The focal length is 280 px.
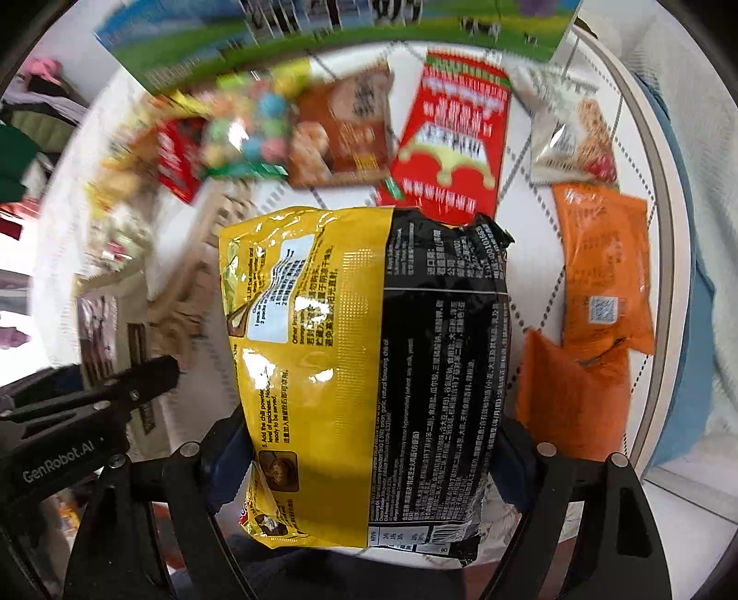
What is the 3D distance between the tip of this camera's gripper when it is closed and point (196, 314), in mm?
104

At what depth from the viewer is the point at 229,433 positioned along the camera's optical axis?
7.5 cm

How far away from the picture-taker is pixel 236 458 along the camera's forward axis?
7.3 cm

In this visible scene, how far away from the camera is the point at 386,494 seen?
0.243 ft

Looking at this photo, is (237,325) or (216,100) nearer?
(237,325)

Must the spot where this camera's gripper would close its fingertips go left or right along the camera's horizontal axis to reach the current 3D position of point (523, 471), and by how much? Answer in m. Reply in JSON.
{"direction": "right", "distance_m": 0.041}

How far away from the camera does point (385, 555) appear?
0.15 m

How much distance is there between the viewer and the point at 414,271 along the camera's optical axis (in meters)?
0.07

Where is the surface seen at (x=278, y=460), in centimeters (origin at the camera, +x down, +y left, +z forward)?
(4.6, 2.8, 7.7)

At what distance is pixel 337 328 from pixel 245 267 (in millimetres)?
37

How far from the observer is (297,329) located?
7.4cm

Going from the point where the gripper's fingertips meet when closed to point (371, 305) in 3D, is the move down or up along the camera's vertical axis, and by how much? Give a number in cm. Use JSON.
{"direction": "up", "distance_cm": 3.8}

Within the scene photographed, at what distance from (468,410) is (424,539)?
0.05 meters

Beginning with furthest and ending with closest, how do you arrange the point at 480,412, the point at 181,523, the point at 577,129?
the point at 577,129 > the point at 480,412 > the point at 181,523

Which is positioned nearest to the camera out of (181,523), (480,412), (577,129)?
(181,523)

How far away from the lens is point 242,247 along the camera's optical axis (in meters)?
0.08

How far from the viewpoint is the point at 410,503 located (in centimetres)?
7.4

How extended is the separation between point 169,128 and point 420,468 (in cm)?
23.5

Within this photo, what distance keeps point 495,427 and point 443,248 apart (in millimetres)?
53

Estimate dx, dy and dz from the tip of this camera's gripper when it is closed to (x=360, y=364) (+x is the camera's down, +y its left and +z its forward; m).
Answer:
(-0.023, 0.003, -0.057)

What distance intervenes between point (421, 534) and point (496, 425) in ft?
0.16

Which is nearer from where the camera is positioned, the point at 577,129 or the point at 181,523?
the point at 181,523

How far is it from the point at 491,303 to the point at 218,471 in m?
0.09

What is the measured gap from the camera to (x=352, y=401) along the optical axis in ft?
0.24

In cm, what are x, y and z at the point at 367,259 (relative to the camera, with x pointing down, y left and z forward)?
(-1.4, 0.0, 7.3)

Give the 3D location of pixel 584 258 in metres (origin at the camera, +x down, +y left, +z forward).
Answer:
(-0.028, -0.113, 0.116)
